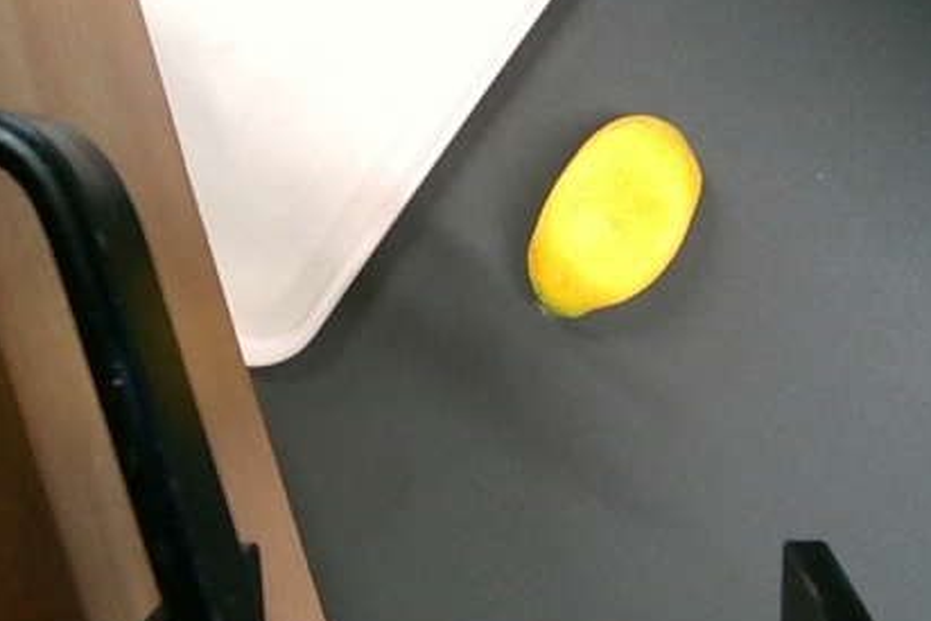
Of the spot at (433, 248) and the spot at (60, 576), the spot at (433, 248) is lower.
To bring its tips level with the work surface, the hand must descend 22.2 cm.
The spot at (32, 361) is 23.8 cm above the work surface.
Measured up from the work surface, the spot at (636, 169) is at 3.8 cm.
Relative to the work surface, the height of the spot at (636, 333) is 0.0 cm.
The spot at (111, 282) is 26.7 cm above the work surface.
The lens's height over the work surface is 37.0 cm.
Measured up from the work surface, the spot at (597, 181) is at 4.0 cm.
